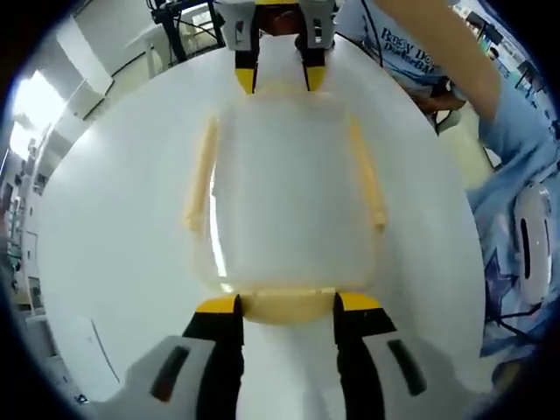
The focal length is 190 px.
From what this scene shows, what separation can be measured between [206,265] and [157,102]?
271 millimetres

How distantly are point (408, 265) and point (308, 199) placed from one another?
0.112 meters

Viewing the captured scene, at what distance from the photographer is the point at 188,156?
0.571 ft

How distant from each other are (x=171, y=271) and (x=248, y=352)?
101 mm

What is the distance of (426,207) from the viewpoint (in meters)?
0.149

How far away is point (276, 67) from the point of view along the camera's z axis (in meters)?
0.212

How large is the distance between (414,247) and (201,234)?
195 mm

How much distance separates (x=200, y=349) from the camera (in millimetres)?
51

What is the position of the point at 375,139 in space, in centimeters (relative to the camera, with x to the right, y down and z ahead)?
(9.7, -7.4, 17.1)

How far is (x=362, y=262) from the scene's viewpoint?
0.457 feet

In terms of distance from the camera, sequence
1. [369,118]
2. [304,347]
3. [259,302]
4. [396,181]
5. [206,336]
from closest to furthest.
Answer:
[206,336] < [259,302] < [304,347] < [396,181] < [369,118]

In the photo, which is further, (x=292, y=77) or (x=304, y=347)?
(x=292, y=77)

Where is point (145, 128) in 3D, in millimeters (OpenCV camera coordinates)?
(-206, -119, 196)

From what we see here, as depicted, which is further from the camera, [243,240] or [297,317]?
[243,240]

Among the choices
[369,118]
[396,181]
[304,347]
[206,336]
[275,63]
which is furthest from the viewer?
[275,63]

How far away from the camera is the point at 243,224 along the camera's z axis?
0.497 ft

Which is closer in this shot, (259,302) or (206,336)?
(206,336)

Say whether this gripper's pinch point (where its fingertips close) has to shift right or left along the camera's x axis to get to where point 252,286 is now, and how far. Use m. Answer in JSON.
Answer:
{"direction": "left", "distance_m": 0.024}

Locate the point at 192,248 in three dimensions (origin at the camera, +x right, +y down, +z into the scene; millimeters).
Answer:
(-82, 35, 148)

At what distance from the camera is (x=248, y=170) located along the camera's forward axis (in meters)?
0.165

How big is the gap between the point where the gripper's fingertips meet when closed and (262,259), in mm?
27

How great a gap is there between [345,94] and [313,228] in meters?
0.172

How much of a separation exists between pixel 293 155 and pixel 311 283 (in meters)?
0.113

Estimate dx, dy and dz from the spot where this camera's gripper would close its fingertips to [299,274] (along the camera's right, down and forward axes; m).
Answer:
(0.014, 0.001, 0.015)

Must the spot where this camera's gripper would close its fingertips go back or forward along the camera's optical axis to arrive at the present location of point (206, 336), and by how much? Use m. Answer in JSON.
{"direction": "back", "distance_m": 0.063}

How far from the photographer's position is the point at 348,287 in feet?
0.439

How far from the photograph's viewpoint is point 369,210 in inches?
5.93
